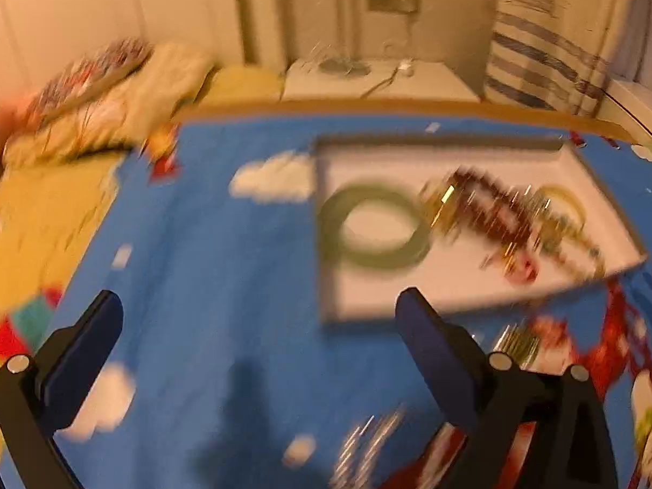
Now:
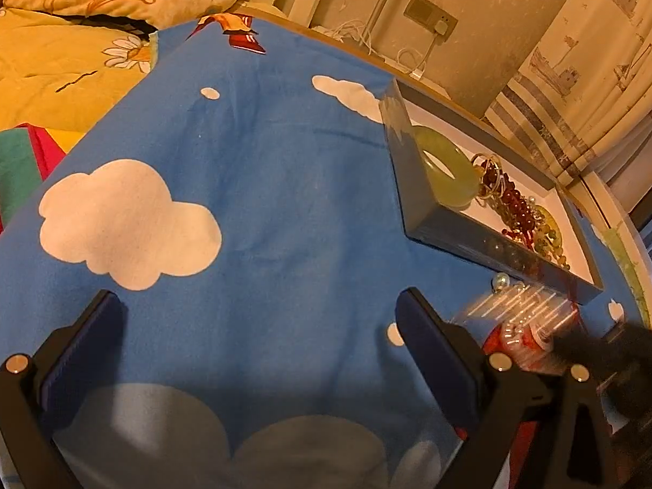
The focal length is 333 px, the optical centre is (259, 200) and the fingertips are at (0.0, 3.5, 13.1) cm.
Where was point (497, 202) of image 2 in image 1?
[475, 222]
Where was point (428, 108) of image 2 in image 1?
[367, 146]
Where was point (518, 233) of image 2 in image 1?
[509, 250]
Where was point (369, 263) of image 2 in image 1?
[268, 388]
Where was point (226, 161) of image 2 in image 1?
[135, 323]
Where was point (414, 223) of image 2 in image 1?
[325, 326]
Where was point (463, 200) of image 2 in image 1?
[410, 257]
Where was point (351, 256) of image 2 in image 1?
[247, 387]
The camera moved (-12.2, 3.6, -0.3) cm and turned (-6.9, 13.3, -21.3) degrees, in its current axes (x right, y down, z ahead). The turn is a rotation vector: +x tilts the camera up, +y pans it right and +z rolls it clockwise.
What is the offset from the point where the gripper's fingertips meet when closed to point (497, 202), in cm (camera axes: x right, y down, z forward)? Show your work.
Same point in image 1: (475, 222)
Lens distortion: too large to triangulate
Depth ≈ 24.7 cm
Right of the camera ≈ 21.7 cm
Down from the camera ≈ 0.1 cm
From the fingertips = (right, down, depth) - fingertips = (21.7, 0.1, 24.7) - (0.0, 3.5, 13.1) = (21.7, -3.4, 11.6) cm
Between the fingers? no
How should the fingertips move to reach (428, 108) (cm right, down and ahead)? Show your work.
Same point in image 1: (367, 146)
Lens distortion: too large to triangulate
Depth ≈ 29.4 cm
Right of the camera ≈ 17.0 cm
Down from the camera ≈ -9.3 cm
From the fingertips = (right, down, depth) - fingertips = (17.0, -9.3, 29.4) - (0.0, 3.5, 13.1) = (17.0, -12.8, 16.3) cm
Between the fingers? no
